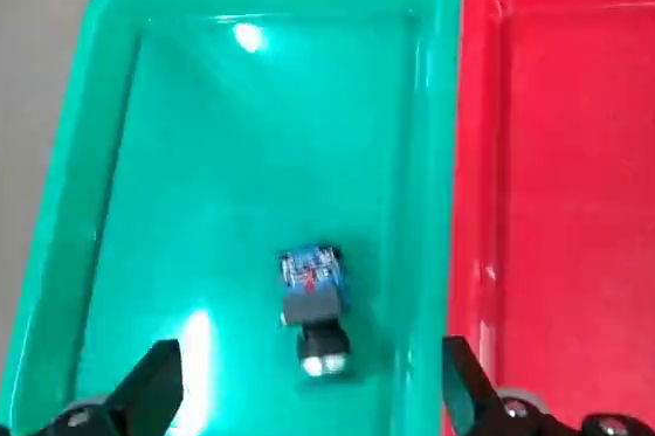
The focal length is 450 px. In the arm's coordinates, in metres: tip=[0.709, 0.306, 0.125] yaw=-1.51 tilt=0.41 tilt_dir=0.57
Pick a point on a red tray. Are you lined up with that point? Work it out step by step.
Red tray: pixel (581, 284)
Going straight down, the gripper lands at: (368, 326)
Gap right in the picture ≈ 0.119 m
Gap up in the picture ≈ 0.022 m
Picture right, in the arm's axes = (cos(yaw), sin(yaw)) = (cos(-1.51), sin(-1.51)) = (0.061, -0.998)
Picture up, in the arm's axes = (-sin(yaw), cos(yaw)) = (0.998, 0.061)
Move = gap right * picture right + gap up * picture up = 0.119 * (0.061, -0.998) + 0.022 * (0.998, 0.061) = (0.029, -0.117) m
Goal = tip + move = (0.709, 0.306) + (0.029, -0.117) = (0.738, 0.189) m
Length of the move = sqrt(0.029^2 + (-0.117)^2) = 0.121 m
Lined up (within 0.02 m)? 0.121 >= 0.02, so no
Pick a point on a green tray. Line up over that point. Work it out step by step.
Green tray: pixel (260, 105)
Going straight down, the gripper lands at: (368, 326)
Gap right in the picture ≈ -0.071 m
Gap up in the picture ≈ 0.145 m
Picture right, in the arm's axes = (cos(yaw), sin(yaw)) = (cos(-1.51), sin(-1.51)) = (0.061, -0.998)
Picture up, in the arm's axes = (-sin(yaw), cos(yaw)) = (0.998, 0.061)
Move = gap right * picture right + gap up * picture up = -0.071 * (0.061, -0.998) + 0.145 * (0.998, 0.061) = (0.140, 0.080) m
Goal = tip + move = (0.709, 0.306) + (0.140, 0.080) = (0.849, 0.386) m
Length of the move = sqrt(0.140^2 + 0.080^2) = 0.161 m
Lined up before the move (within 0.02 m)? 0.161 >= 0.02, so no
